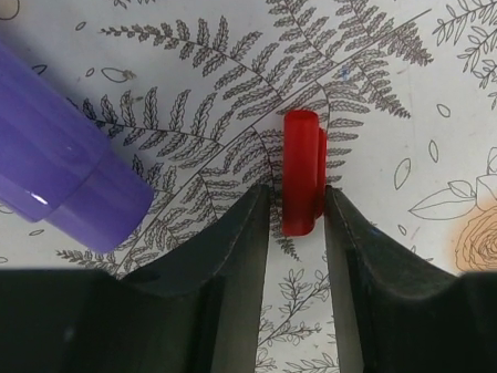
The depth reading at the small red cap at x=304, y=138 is 13.4 cm.
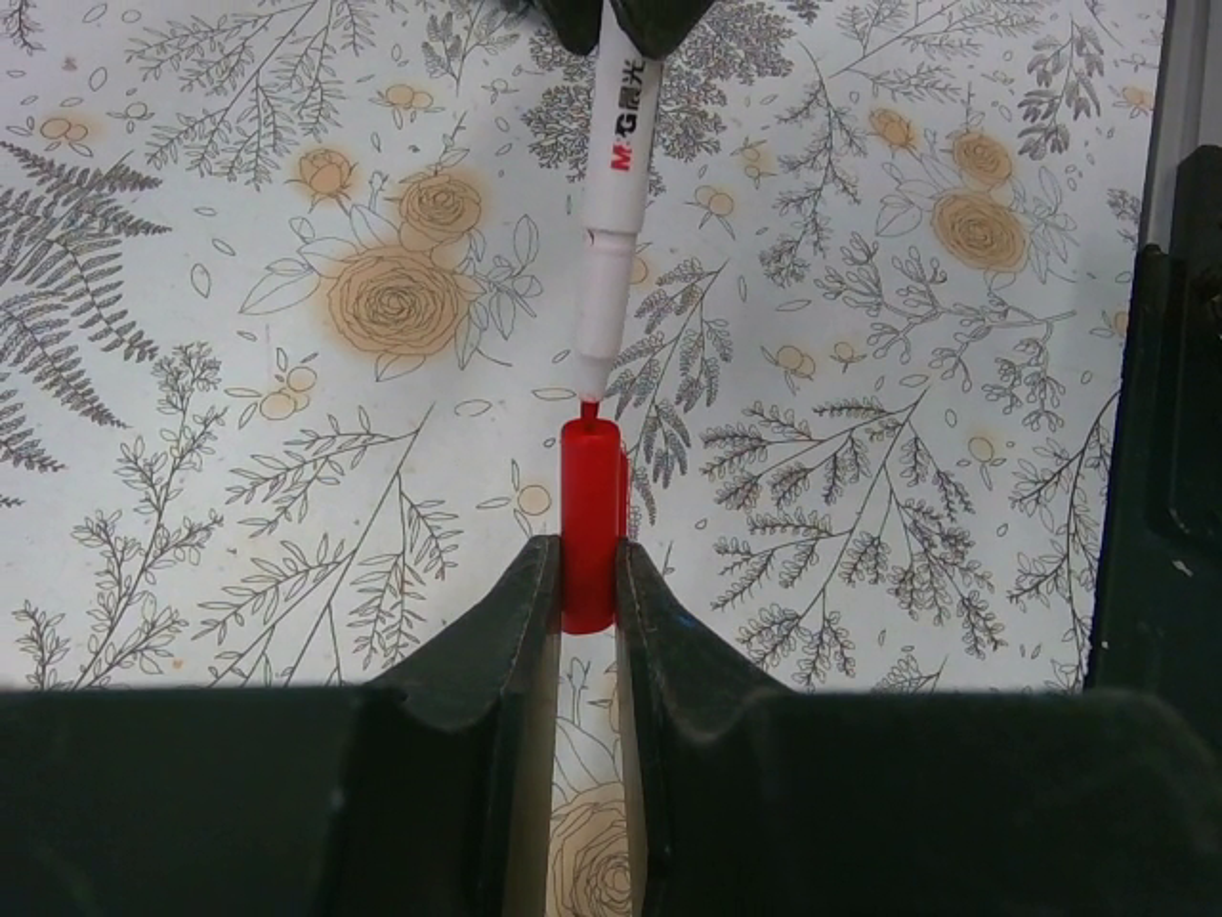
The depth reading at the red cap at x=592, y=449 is 13.3 cm.
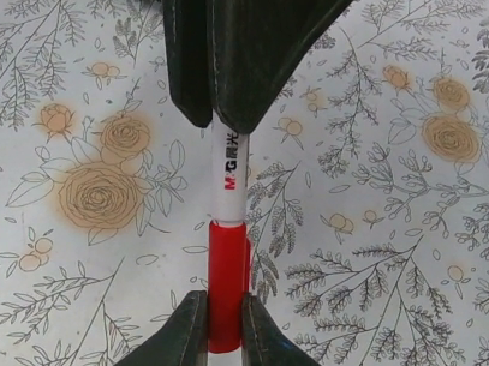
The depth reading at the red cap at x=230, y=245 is 13.4 cm.
